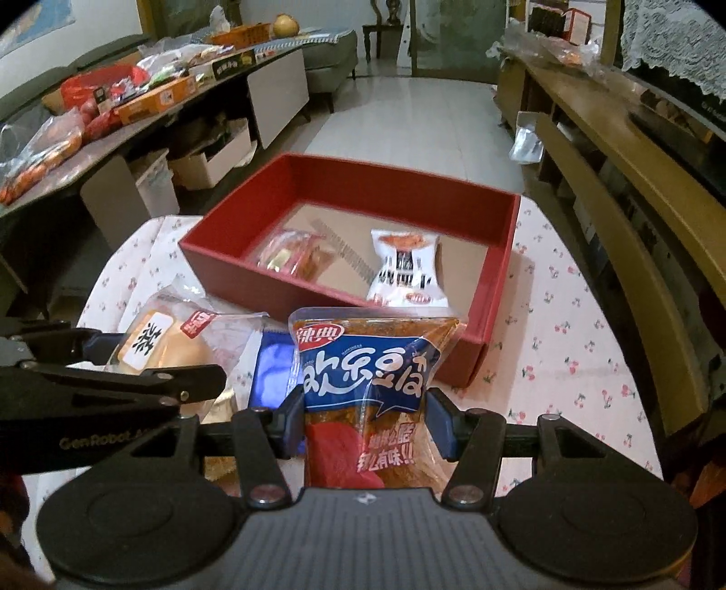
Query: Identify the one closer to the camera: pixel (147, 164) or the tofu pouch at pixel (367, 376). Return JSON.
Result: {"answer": "tofu pouch at pixel (367, 376)"}
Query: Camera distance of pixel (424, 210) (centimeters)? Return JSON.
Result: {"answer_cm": 35.6}
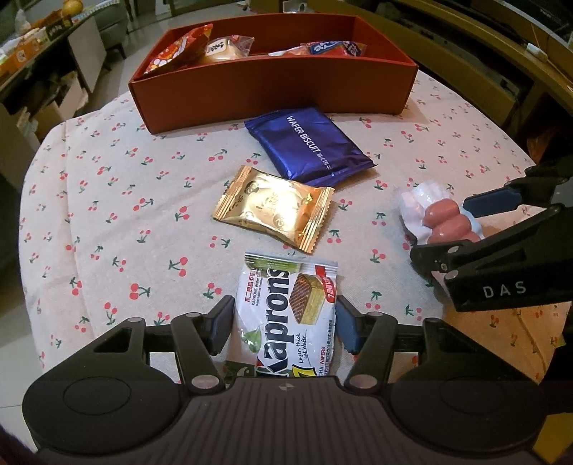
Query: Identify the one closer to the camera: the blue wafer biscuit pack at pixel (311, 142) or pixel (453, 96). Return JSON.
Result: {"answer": "blue wafer biscuit pack at pixel (311, 142)"}
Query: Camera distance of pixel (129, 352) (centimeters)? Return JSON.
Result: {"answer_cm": 6.6}
